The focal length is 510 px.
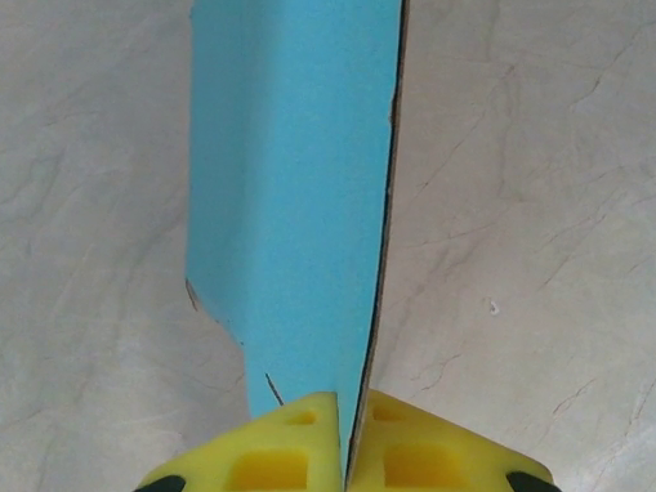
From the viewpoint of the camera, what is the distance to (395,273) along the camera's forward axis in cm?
34.1

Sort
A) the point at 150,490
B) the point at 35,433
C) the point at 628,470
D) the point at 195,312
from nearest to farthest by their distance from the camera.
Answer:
the point at 150,490
the point at 628,470
the point at 195,312
the point at 35,433

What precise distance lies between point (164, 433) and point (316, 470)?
0.343 m

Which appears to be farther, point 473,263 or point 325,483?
point 473,263

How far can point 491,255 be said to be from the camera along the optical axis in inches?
12.85

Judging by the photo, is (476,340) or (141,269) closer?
(476,340)

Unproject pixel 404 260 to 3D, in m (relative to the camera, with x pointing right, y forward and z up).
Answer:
(0.051, 0.340, -0.010)

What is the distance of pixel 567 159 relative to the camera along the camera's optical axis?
31.9 centimetres

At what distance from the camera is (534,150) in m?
0.324

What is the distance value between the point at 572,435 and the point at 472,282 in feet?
0.360

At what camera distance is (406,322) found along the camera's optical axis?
0.336 meters

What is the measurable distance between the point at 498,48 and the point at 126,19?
29.3 centimetres

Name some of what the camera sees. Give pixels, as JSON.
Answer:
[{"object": "paper box", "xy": [295, 150]}]

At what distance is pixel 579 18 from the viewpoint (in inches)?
12.72

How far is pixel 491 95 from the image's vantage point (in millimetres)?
333

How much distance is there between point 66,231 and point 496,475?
414 millimetres

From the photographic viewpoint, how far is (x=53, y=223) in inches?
16.10

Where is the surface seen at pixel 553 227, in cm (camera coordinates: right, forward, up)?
(14.4, 31.8, 1.2)
